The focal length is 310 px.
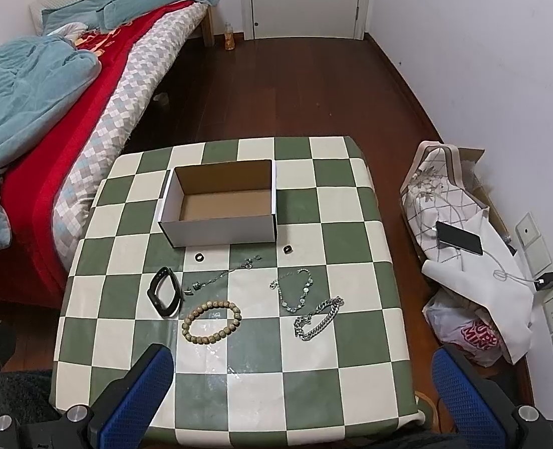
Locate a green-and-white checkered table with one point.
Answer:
[315,399]

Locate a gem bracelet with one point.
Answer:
(292,288)

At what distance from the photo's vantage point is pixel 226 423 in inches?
13.59

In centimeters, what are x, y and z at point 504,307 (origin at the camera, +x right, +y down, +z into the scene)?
(55.8, 19.1, 58.7)

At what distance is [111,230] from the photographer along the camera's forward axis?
1.785 ft

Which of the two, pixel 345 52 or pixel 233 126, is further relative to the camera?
pixel 345 52

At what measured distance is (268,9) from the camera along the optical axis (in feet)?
6.425

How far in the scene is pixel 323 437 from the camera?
13.05 inches

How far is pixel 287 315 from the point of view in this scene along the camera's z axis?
1.424 ft

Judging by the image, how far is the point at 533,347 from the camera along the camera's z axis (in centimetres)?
62.9

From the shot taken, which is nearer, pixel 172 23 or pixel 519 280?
pixel 519 280

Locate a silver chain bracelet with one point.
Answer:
(317,319)

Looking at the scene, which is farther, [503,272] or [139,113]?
[139,113]

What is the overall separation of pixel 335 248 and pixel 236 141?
336 millimetres

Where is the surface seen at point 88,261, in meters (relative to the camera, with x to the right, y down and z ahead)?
(-0.358, 0.058, 0.506)

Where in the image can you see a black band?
(165,298)

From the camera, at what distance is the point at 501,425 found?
0.166ft

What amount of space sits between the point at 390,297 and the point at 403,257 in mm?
616

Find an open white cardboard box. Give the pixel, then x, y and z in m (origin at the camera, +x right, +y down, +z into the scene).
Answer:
(222, 204), at (-0.098, -0.037, 0.560)

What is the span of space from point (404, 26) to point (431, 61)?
0.423 metres

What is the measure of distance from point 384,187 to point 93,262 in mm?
1055

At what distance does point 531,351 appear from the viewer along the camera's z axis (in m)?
0.637

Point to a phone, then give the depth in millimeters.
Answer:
(460, 238), 777 millimeters
